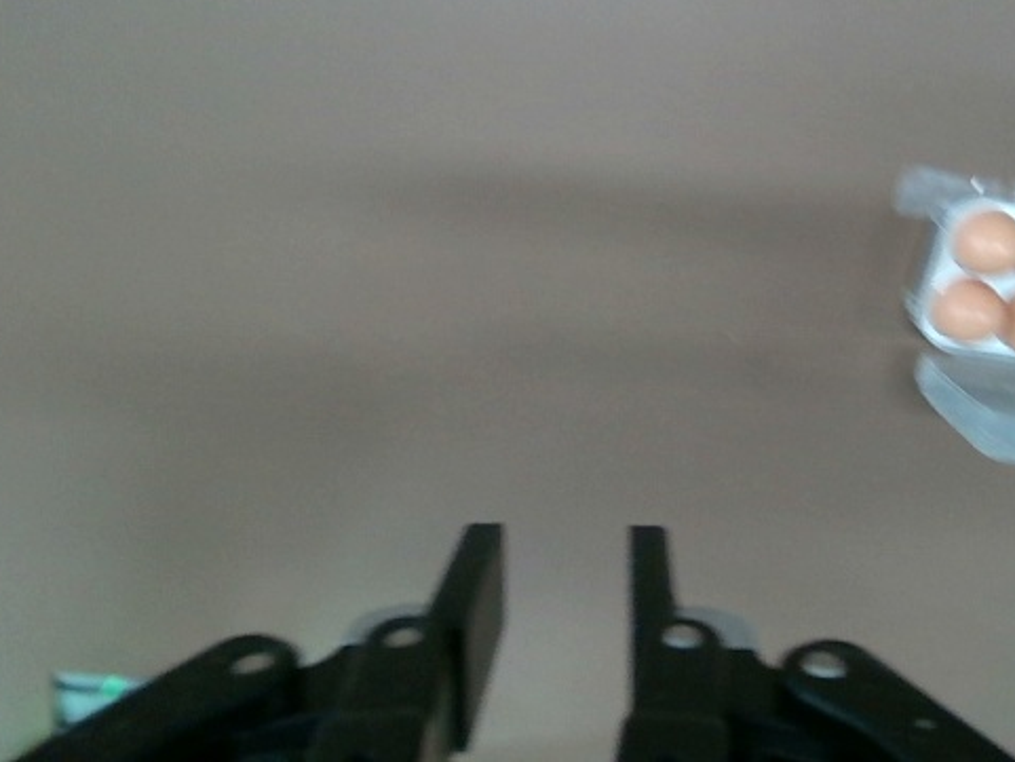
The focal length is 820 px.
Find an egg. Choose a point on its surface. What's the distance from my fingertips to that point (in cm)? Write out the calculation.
Where the fingertips would meet: at (565, 573), depth ≈ 16.4 cm
Egg: at (986, 239), depth ≈ 49.4 cm
Ahead = object depth - fingertip depth = 49.4 - 16.4 = 33.0 cm
Right of the fingertips ≈ 23.5 cm
Down from the fingertips ≈ -7.7 cm
Total distance = √(ahead² + right² + down²) = √(33.0² + 23.5² + (-7.7)²) = 41.2 cm
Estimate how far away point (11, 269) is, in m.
0.505
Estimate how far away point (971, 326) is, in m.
0.499
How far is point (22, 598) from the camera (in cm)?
58.4
